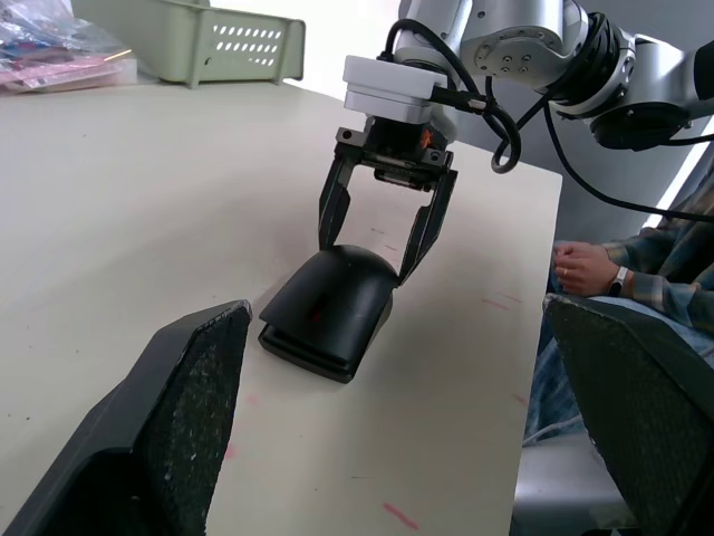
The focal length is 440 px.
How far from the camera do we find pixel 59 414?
184 mm

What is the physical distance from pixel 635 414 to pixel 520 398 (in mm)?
195

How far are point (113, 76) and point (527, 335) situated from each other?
0.631m

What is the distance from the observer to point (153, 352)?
70mm

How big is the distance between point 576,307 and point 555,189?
62.4 centimetres

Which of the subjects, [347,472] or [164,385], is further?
[347,472]

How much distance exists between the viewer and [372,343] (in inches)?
10.46

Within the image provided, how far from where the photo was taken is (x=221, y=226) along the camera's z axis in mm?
349

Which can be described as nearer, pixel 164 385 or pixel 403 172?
pixel 164 385

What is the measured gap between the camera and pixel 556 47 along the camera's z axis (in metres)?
0.295

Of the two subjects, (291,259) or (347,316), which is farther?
(291,259)

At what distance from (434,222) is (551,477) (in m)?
0.330

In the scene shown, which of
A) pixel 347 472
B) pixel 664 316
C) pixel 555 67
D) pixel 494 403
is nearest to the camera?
pixel 347 472

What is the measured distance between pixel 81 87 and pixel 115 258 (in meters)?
0.417

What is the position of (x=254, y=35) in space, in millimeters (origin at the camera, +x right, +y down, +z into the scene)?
(-180, -395, 744)

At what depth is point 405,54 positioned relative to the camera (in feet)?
0.874

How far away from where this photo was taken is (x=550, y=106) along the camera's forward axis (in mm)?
366

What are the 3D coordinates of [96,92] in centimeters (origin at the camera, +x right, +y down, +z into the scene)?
(-35.1, -23.1, 57.5)

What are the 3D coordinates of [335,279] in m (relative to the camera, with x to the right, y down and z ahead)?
(-0.015, 0.008, 0.264)

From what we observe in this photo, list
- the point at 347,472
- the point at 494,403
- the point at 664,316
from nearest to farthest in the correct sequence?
the point at 347,472, the point at 494,403, the point at 664,316

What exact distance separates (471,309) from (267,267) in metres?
0.151

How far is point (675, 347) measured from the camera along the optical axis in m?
0.069

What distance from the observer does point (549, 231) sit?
0.497 metres
